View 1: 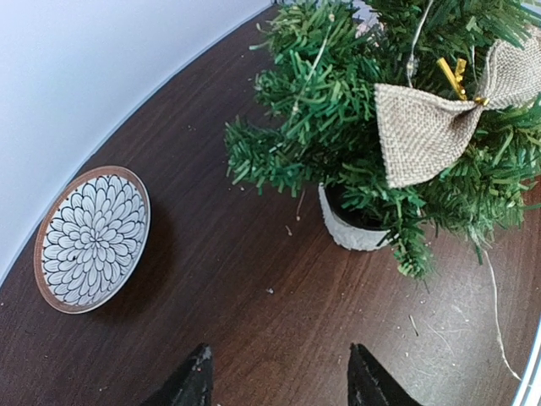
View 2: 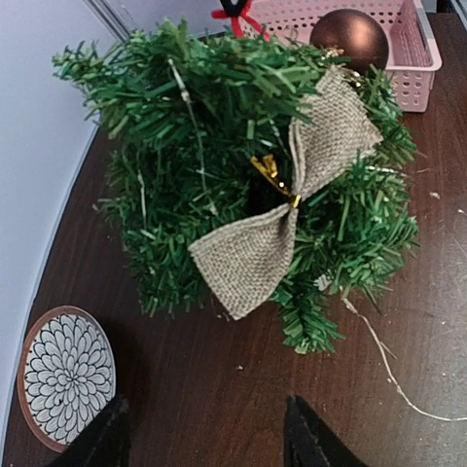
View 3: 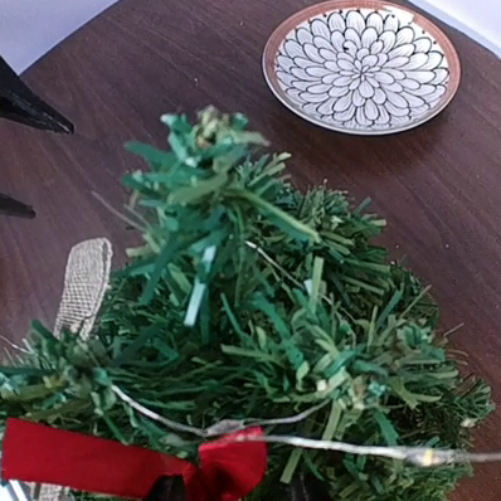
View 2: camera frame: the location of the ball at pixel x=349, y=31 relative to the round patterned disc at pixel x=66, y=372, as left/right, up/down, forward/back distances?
right by 27.8 centimetres; up by 30.1 centimetres; back by 28.0 centimetres
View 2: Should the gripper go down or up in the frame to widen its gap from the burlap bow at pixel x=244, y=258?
down
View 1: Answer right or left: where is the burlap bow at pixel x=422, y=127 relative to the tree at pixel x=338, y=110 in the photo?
right
